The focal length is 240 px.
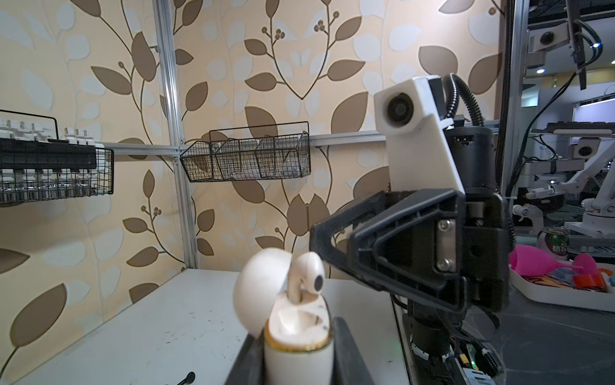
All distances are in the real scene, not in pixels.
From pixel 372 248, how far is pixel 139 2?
3.383 feet

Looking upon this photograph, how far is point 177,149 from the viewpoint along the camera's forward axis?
835 millimetres

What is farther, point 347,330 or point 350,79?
point 350,79

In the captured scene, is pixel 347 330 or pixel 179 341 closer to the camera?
pixel 347 330

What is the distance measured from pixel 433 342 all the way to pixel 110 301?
778 mm

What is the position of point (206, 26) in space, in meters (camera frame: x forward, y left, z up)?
(0.793, 0.344, 0.522)

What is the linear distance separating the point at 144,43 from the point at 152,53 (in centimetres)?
3.2

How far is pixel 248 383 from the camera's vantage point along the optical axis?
0.202 ft

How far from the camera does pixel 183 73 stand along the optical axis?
0.832 metres

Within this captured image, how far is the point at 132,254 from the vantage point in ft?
2.231

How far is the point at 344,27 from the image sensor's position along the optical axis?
0.703 meters

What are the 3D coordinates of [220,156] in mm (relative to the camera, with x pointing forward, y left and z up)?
(780, 293, 114)

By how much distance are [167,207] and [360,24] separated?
2.721 ft

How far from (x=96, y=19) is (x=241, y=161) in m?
0.502

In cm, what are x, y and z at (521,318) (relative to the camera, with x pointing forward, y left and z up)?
(52.7, -46.8, -25.7)

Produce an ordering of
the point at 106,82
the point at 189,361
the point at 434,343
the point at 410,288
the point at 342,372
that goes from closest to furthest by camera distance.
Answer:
the point at 342,372, the point at 410,288, the point at 434,343, the point at 189,361, the point at 106,82

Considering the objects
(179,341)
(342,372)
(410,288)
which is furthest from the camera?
(179,341)

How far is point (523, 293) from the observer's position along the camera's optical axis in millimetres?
606

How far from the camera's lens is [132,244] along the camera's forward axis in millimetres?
681

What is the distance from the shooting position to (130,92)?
695mm

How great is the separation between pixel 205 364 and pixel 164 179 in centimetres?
59.5

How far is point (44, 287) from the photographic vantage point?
19.01 inches

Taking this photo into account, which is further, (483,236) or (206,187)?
(206,187)
